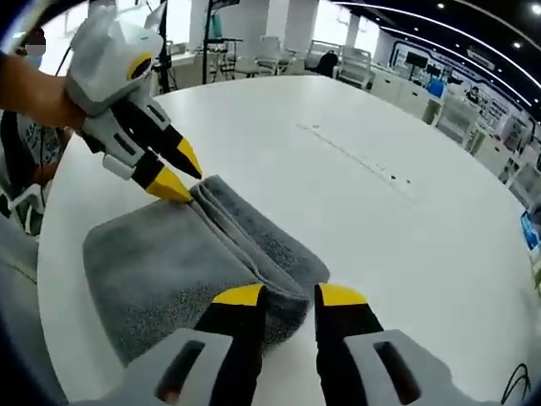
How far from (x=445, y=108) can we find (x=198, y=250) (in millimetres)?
2595

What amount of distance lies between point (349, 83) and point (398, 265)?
9.063 feet

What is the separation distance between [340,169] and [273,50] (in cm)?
327.3

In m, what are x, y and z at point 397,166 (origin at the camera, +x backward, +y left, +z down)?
(-0.333, -0.244, -0.069)

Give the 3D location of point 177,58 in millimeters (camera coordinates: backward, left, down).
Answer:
(-1558, 1014, -1489)

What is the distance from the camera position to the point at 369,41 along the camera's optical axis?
14.063 feet

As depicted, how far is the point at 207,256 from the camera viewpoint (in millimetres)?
144

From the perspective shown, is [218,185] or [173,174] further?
[218,185]

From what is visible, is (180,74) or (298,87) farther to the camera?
(180,74)

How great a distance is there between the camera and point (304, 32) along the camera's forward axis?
3.076 metres

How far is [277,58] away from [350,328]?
3.462 meters

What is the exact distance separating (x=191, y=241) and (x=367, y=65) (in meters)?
2.842

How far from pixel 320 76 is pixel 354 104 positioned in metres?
0.443

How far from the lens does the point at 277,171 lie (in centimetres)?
29.0

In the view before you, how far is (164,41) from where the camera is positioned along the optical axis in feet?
1.837

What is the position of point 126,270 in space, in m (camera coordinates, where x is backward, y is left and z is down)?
(-0.122, 0.113, 0.053)

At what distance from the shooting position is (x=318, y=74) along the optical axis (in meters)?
2.159

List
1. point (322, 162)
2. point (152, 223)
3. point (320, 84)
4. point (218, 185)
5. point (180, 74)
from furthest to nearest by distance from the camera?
point (180, 74), point (320, 84), point (322, 162), point (218, 185), point (152, 223)

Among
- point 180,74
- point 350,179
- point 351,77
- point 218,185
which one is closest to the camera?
point 218,185

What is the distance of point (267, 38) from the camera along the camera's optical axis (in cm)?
254.1

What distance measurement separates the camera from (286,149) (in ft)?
1.098

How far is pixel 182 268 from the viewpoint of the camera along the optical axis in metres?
0.134
